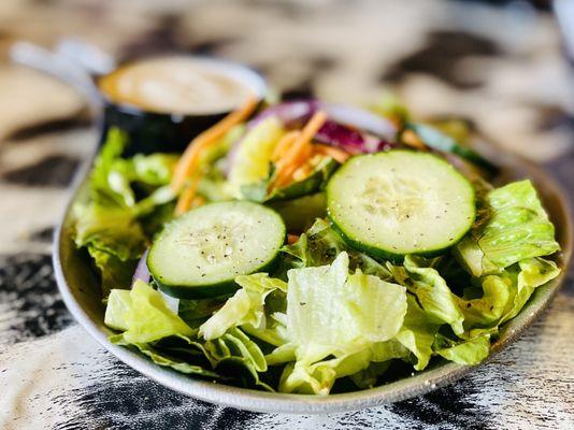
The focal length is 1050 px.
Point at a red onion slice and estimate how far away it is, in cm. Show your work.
Location: (338, 125)
Opposite edges: (266, 109), (393, 138)
Apparent size = √((393 - 266)² + (138 - 109)²) = 130 px
Actual size ≈ 4.9 cm
Depth = focal length · actual size / apparent size = 1050 · 4.9 / 130 = 39.6 cm
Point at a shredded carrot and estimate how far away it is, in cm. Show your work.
Location: (207, 142)
Opposite edges: (171, 186), (254, 97)
Apparent size = √((254 - 171)² + (186 - 97)²) = 122 px
Actual size ≈ 4.6 cm
Depth = focal length · actual size / apparent size = 1050 · 4.6 / 122 = 39.6 cm
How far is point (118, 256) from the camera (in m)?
0.349
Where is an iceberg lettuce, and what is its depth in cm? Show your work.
Location: (338, 324)
Opposite edges: (288, 391), (372, 275)
Apparent size = √((372 - 288)² + (391 - 275)²) = 143 px
Actual size ≈ 4.1 cm
Depth = focal length · actual size / apparent size = 1050 · 4.1 / 143 = 30.1 cm
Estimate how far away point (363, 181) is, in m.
0.332
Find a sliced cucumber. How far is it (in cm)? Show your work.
Location: (400, 203)
Opposite edges: (327, 199), (474, 209)
Apparent size = √((474 - 327)² + (209 - 199)²) = 147 px
Actual size ≈ 4.5 cm
Depth = focal length · actual size / apparent size = 1050 · 4.5 / 147 = 32.1 cm
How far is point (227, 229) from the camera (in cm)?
32.4
